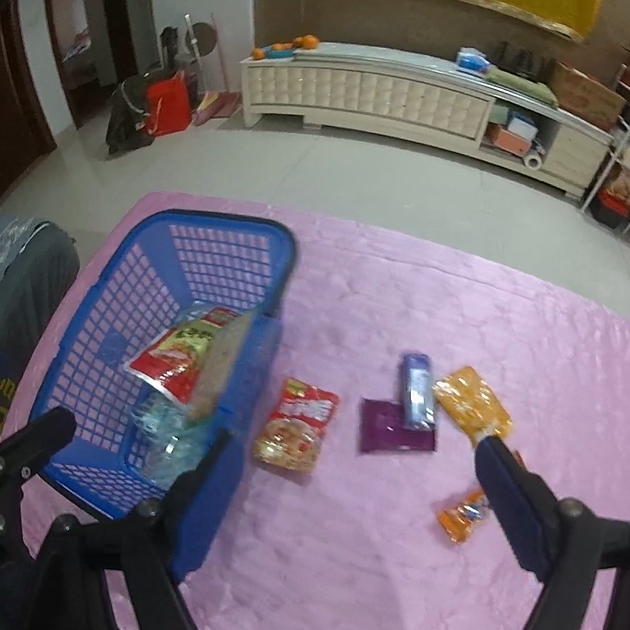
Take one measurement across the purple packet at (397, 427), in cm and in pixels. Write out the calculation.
Real size ≈ 4.8 cm
Edge pixels: (397, 402), (397, 450)
Apparent size = 450 - 402 = 48 px
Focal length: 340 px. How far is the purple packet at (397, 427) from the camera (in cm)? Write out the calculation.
Distance = focal length · real size / apparent size = 340 · 4.8 / 48 = 34.0 cm
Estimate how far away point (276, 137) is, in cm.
130.1
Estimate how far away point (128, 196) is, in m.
1.096
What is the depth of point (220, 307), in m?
0.359
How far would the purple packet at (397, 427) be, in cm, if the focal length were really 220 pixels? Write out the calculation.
Distance = focal length · real size / apparent size = 220 · 4.8 / 48 = 22.0 cm
